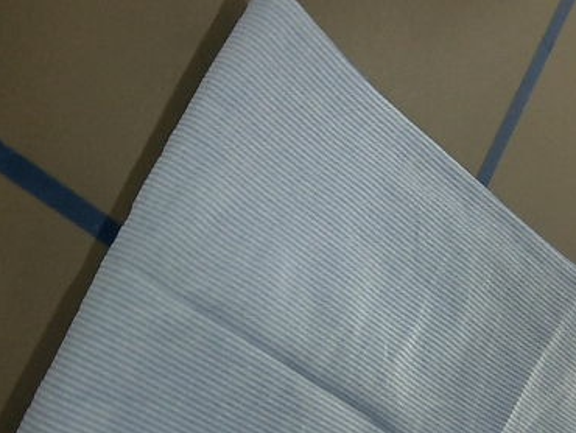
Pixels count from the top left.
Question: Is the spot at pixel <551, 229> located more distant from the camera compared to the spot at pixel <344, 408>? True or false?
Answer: true

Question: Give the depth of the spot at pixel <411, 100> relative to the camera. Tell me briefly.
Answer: Approximately 376 millimeters.

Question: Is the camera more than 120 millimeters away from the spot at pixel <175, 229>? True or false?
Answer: true

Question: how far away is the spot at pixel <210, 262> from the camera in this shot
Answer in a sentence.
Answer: That's 306 millimeters.

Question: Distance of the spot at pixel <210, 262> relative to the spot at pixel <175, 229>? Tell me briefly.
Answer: Approximately 21 millimeters.

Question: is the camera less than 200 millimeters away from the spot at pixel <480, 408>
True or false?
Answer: false

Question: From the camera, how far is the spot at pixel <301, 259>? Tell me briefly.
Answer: Somewhere near 331 millimeters.

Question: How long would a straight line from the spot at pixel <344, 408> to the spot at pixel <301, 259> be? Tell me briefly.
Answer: Looks like 76 millimeters.

